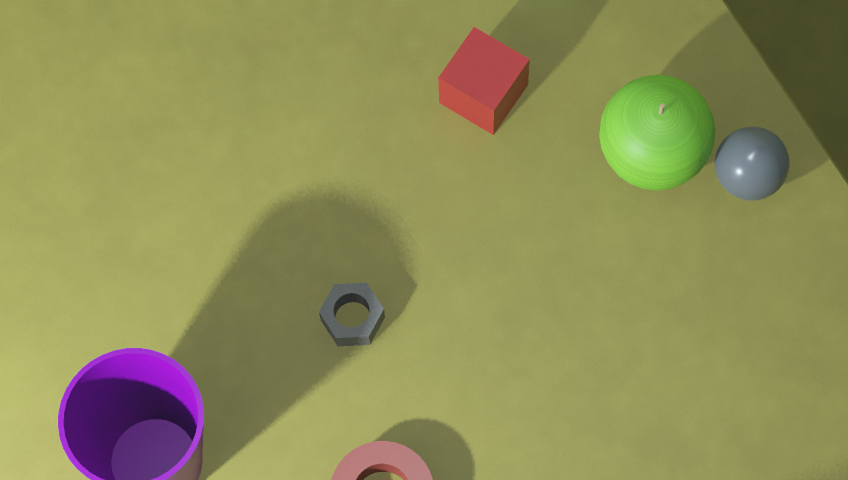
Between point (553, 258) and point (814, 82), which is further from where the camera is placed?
point (814, 82)

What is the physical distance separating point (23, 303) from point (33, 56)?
6.11 inches

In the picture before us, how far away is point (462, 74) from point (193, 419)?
25.5cm

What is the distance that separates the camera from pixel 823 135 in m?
2.089

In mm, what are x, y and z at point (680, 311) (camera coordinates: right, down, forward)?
(147, 41, 1341)

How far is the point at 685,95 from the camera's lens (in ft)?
4.342

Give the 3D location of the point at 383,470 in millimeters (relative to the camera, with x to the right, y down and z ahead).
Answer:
(-23, 129, 1311)

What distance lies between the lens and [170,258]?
1.358 metres

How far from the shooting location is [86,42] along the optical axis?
1404 millimetres

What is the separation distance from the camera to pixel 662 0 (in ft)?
4.610

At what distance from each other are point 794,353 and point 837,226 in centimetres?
8.2

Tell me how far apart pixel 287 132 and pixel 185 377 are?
0.207 meters

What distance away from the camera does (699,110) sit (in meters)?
1.323

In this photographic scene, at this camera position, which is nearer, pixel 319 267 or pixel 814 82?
pixel 319 267

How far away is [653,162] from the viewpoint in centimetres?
131.7

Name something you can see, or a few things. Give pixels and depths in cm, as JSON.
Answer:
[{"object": "nut", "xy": [348, 296], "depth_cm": 133.6}, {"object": "cube", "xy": [483, 80], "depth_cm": 134.9}]

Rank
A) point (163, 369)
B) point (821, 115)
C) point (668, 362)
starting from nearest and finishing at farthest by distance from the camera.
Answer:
point (163, 369)
point (668, 362)
point (821, 115)

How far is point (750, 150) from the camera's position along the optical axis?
1327mm
